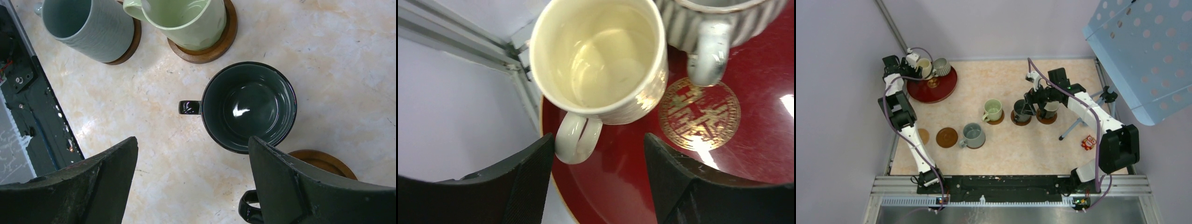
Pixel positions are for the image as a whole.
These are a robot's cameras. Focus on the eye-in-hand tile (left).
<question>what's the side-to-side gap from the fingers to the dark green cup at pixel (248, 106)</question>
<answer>I need to move sideways to line up with the dark green cup at pixel (248, 106), and the move is 7.3 cm to the right.</answer>
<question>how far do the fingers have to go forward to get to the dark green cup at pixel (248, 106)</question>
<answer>The forward distance from the fingertips along the approach axis to the dark green cup at pixel (248, 106) is 10.3 cm.</answer>
